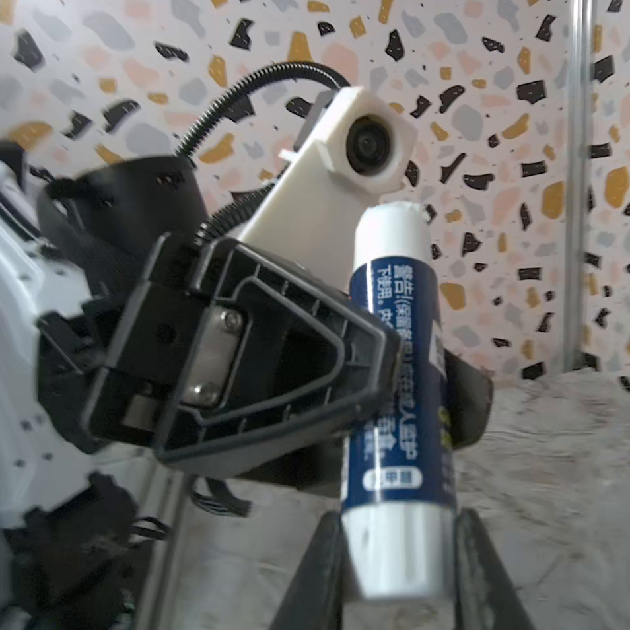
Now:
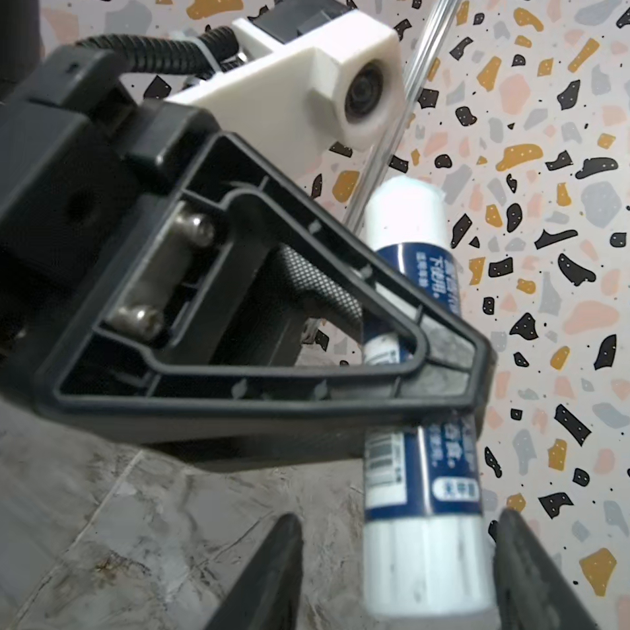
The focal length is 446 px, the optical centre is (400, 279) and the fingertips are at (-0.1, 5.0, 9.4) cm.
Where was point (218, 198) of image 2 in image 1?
[231, 294]
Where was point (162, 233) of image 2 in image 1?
[206, 331]
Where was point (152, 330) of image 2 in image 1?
[208, 397]
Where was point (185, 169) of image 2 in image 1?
[217, 283]
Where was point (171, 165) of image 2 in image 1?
[208, 285]
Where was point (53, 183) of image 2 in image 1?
[142, 328]
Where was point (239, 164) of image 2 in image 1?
[246, 264]
